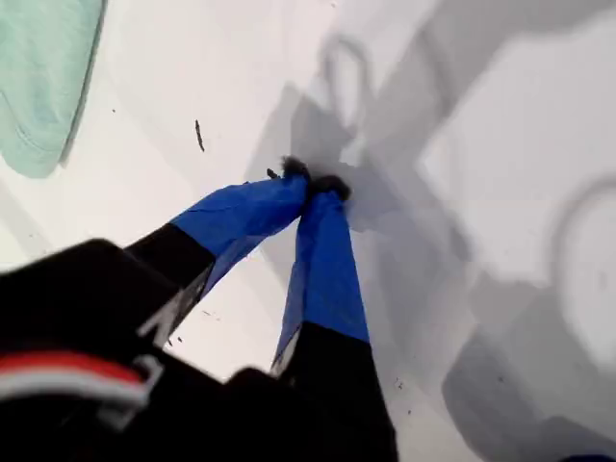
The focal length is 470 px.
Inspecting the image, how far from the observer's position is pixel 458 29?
11.9 centimetres

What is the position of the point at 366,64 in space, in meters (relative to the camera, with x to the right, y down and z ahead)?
(0.017, -0.047, 0.134)

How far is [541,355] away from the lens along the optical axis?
143 mm

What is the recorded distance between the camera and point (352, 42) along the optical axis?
134 millimetres

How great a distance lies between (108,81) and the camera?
0.190m

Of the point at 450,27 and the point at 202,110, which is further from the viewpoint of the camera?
the point at 202,110

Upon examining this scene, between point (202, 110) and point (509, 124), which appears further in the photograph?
point (202, 110)

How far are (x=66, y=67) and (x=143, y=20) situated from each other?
0.045m

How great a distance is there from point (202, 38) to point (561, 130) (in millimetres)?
112

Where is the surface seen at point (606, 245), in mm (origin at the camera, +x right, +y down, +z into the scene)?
(76, 4, 121)

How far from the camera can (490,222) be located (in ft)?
0.443

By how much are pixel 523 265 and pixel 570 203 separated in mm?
22

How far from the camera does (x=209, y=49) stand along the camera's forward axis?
15.8 cm

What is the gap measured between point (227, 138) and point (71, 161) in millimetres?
98

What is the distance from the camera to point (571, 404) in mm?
143

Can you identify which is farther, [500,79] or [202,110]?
[202,110]

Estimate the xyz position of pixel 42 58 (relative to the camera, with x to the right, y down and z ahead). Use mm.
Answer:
(-107, -71, 195)

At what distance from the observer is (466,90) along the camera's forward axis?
124mm

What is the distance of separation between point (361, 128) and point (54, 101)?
14.0cm

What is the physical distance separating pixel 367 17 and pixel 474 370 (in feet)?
0.374

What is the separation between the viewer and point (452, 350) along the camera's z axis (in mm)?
159
